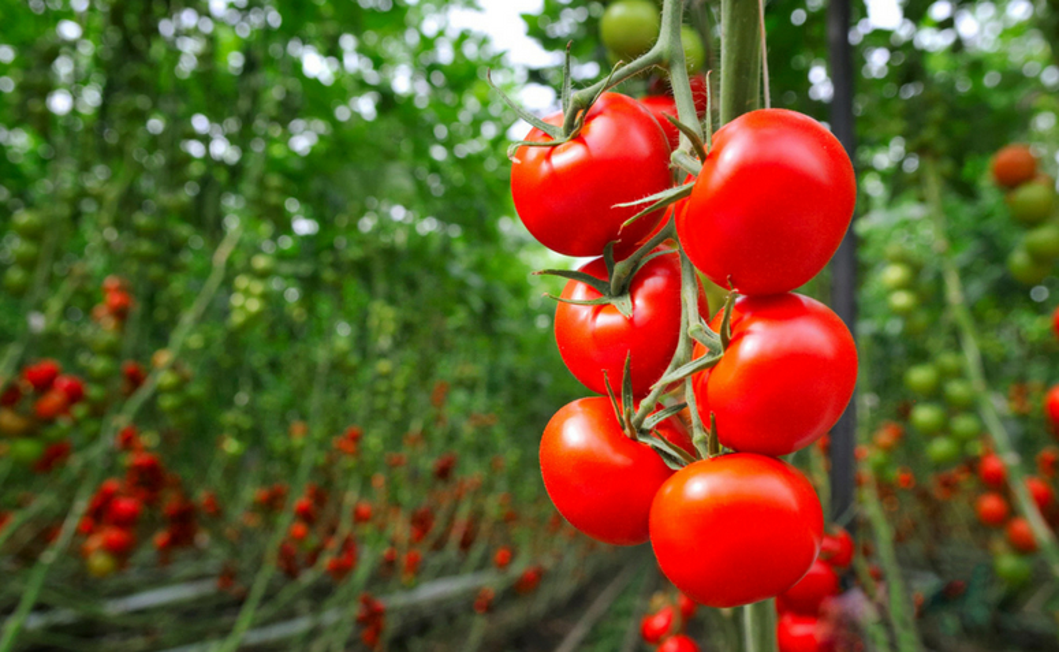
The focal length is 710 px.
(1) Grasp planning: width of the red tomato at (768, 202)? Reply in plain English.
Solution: About 7 cm across.
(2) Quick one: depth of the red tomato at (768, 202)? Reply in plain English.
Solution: I'd say 26 cm.
